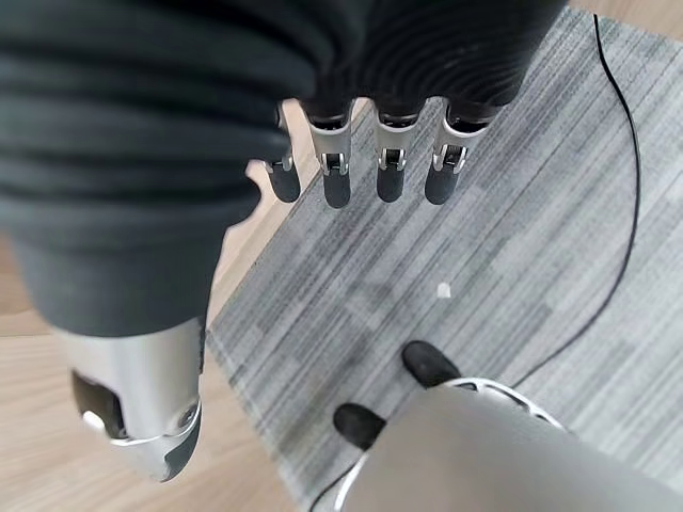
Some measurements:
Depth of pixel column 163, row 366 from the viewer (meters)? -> 0.064m
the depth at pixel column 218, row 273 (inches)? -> 25.7in
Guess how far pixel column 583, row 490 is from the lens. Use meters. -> 0.131m
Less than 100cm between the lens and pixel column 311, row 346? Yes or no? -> yes
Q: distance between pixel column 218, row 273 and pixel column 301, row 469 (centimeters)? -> 40.7cm
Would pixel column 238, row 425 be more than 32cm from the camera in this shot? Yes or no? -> yes
